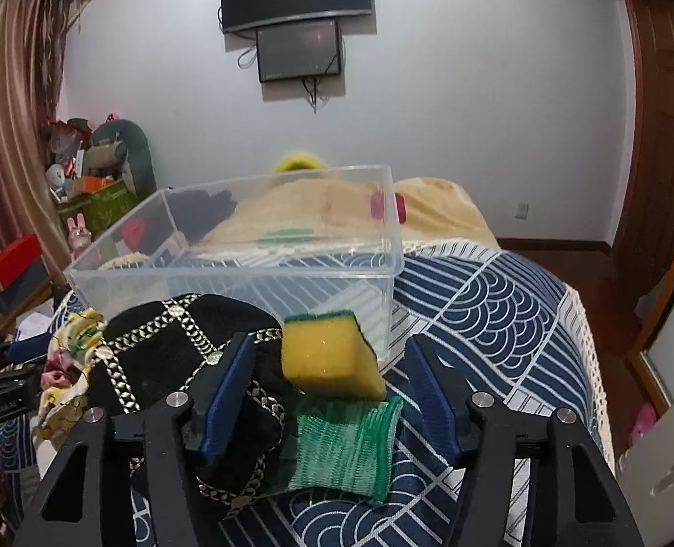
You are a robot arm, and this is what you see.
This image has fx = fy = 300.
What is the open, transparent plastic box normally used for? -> It is normally used for storing and organising household items.
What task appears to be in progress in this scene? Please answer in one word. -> Tidying
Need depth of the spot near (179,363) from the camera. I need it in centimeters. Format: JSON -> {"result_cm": 12.0}
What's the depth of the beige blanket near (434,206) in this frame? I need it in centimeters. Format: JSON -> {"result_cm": 71.4}
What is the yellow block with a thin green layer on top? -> It is a cleaning sponge with a green scouring layer.
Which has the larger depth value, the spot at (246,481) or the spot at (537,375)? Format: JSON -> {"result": "spot at (537,375)"}
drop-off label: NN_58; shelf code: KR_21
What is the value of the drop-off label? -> The label is NN_58.
